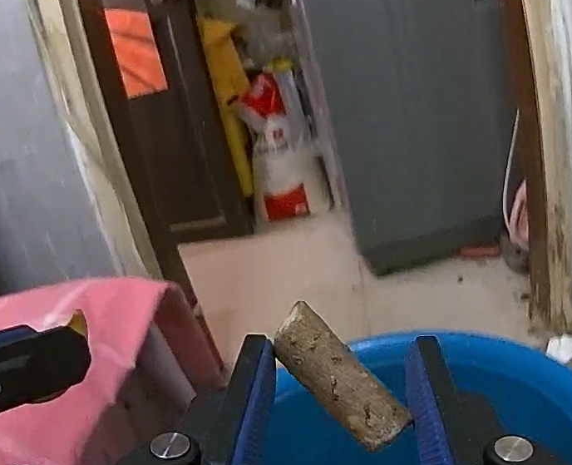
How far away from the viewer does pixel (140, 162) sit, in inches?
33.8

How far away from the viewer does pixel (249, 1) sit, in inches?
60.7

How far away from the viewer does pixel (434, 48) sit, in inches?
39.2

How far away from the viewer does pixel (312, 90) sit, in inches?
50.7

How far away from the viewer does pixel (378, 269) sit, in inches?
47.9

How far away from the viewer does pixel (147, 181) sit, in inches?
34.2

